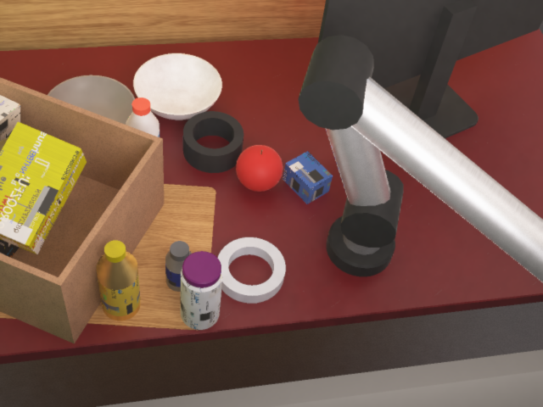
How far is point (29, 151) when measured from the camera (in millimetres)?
1143

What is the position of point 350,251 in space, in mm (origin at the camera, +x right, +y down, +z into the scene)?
(133, 80, 1274)

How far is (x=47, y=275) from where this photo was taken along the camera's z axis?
1036 millimetres

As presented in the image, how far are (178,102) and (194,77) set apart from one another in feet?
0.212

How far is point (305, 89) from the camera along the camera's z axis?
99.9 cm

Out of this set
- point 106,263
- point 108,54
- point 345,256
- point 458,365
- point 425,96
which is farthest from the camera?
point 108,54

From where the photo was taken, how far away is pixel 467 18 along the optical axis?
1328mm

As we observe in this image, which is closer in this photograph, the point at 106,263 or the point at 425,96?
the point at 106,263

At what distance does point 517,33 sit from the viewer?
151.8cm

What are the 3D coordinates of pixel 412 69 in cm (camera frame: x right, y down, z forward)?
(26.1, -24.7, 140.8)

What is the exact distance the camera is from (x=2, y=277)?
3.556ft

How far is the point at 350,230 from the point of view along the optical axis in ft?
3.956

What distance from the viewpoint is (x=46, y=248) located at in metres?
1.258

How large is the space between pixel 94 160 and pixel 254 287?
355 millimetres

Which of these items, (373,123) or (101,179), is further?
(101,179)

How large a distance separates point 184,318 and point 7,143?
0.377 meters

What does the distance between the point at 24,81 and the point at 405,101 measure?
2.489 ft
